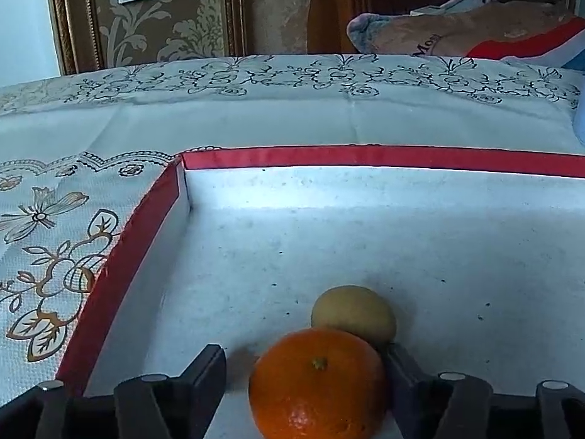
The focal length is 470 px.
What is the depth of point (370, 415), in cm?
12.9
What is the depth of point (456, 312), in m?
0.193
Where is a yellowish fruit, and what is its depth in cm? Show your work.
Position in the image: (353, 318)
Opposite edges: (316, 299), (396, 326)
Span in the image = √((396 − 316)² + (326 − 299)²) = 84 px
Physical span ≈ 3.1 cm
Depth = focal length × physical span / span in the image = 470 × 3.1 / 84 = 17.3 cm
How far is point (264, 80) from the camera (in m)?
0.442
